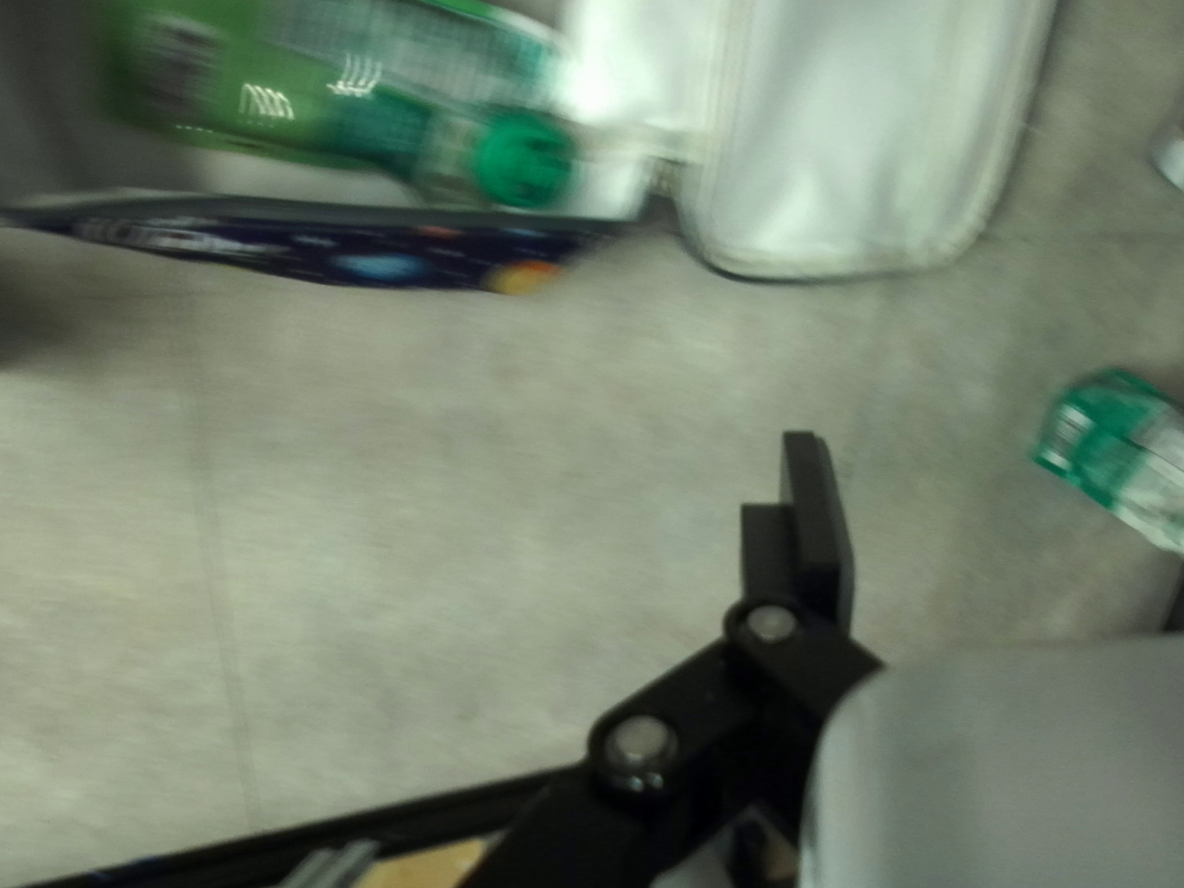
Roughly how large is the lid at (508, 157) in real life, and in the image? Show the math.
Physical size: about 3.2 cm
Endpoints: (474, 151), (572, 168)
Size in pixels = sqrt((572 - 474)^2 + (168 - 151)^2) = 99 px
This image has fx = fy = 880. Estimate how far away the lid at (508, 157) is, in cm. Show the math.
Distance = focal length * physical size / size in pixels = 880 * 3.2 / 99 = 28.4 cm
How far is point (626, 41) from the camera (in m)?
0.30
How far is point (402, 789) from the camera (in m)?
0.47
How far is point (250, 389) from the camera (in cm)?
34.9
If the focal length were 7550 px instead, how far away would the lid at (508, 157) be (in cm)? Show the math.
Distance = focal length * physical size / size in pixels = 7550 * 3.2 / 99 = 244.0 cm
